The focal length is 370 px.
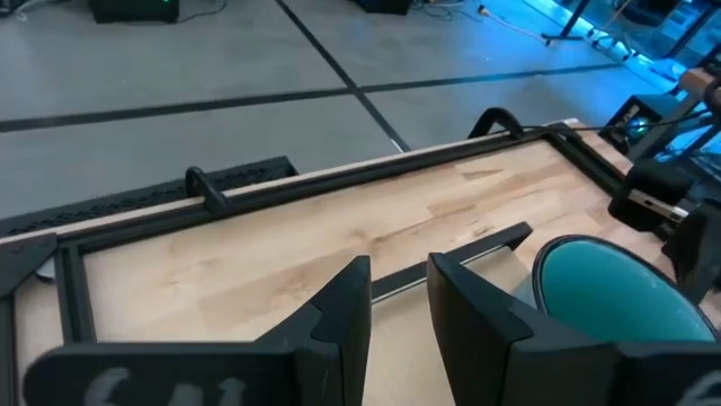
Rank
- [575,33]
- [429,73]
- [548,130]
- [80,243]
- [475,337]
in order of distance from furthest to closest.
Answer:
[575,33], [429,73], [548,130], [80,243], [475,337]

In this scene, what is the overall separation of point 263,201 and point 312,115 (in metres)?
1.696

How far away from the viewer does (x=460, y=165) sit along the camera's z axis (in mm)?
665

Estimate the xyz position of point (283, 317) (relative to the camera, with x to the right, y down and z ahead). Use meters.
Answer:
(-0.088, 0.120, 0.395)

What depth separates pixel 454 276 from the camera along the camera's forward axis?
8.7 cm

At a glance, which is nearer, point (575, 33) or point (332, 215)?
point (332, 215)

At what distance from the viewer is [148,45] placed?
6.982ft

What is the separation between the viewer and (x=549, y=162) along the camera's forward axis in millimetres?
753

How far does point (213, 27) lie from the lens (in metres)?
2.457

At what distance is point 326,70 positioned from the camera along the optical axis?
246.7 centimetres

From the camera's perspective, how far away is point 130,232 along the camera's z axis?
1.308 ft

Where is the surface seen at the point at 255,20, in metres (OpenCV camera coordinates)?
(-0.804, -1.370, 2.675)

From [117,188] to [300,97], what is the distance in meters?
1.115

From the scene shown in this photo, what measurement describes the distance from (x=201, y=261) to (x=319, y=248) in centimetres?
13.9

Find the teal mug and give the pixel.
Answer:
(610, 294)

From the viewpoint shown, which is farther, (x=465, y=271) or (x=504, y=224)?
(x=504, y=224)

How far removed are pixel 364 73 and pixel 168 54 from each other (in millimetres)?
1235

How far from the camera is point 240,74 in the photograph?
216.9cm
